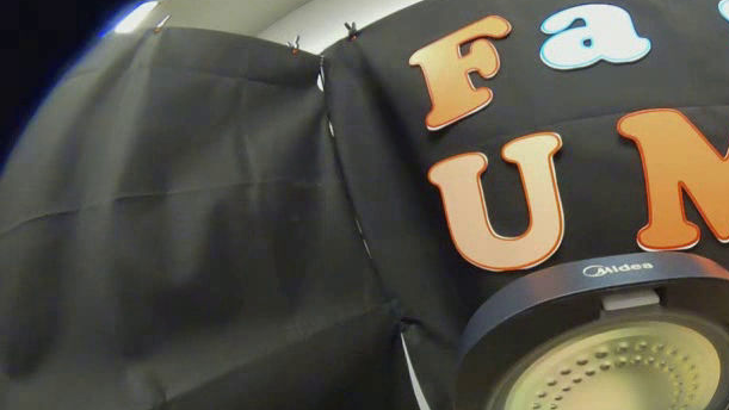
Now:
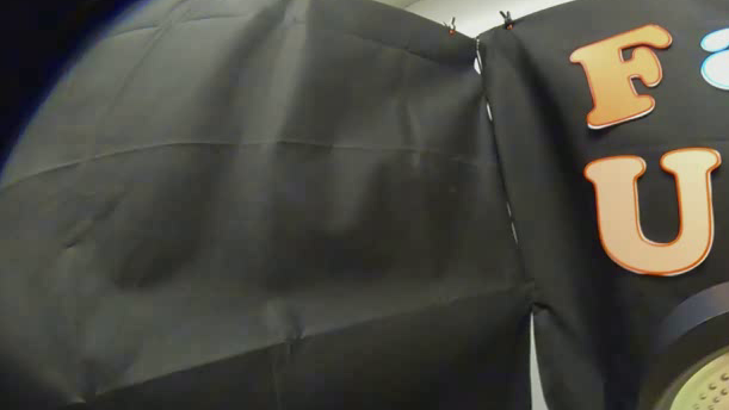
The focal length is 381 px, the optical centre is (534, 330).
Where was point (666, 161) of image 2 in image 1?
[506, 152]
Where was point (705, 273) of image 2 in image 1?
[562, 261]
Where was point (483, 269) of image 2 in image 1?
[339, 294]
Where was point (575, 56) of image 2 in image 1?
[414, 59]
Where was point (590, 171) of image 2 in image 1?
[433, 174]
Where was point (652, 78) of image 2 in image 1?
[489, 69]
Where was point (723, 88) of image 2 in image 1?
[562, 69]
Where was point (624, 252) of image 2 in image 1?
[478, 252]
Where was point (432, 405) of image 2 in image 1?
out of view
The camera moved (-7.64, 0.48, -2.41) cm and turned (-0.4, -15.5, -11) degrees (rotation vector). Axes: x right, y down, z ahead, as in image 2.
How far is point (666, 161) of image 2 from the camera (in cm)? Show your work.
Match in image 1: (506, 152)
Lens distortion: too large to triangulate
Depth by eye ~ 75.7 cm
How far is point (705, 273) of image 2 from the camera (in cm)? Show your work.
Match in image 1: (562, 261)
Lens distortion: too large to triangulate
Depth by eye ~ 77.6 cm
